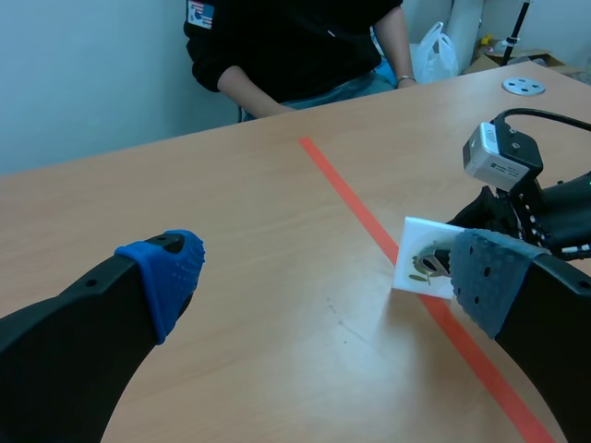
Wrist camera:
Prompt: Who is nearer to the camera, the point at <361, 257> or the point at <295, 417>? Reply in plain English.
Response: In the depth comparison of the point at <361, 257> and the point at <295, 417>, the closer one is the point at <295, 417>.

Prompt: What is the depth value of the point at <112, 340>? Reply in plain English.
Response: The estimated depth of the point at <112, 340> from the camera is 8.3 centimeters.

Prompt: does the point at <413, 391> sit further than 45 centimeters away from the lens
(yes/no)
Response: No.

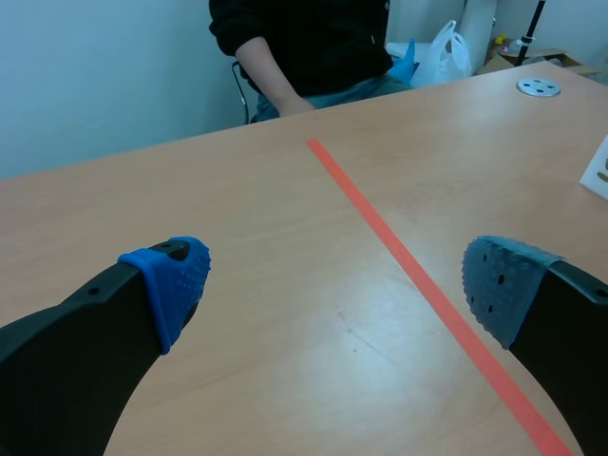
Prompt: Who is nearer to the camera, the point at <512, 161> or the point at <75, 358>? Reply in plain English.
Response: In the depth comparison of the point at <512, 161> and the point at <75, 358>, the closer one is the point at <75, 358>.

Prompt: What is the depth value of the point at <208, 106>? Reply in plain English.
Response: The estimated depth of the point at <208, 106> from the camera is 106.9 centimeters.

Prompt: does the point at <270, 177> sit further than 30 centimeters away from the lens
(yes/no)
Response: Yes.

